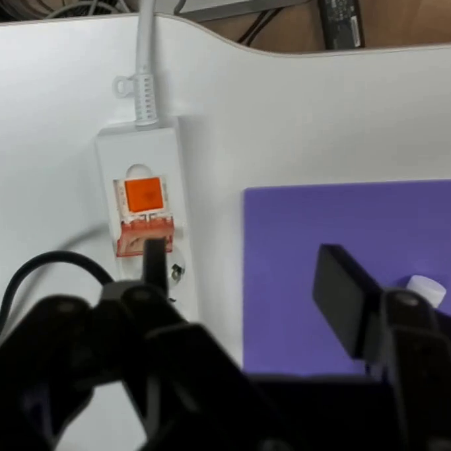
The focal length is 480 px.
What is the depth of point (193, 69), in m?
0.298
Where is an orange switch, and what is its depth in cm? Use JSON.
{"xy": [143, 191], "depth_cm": 28.6}
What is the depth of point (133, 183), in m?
0.285
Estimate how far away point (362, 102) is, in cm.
29.5
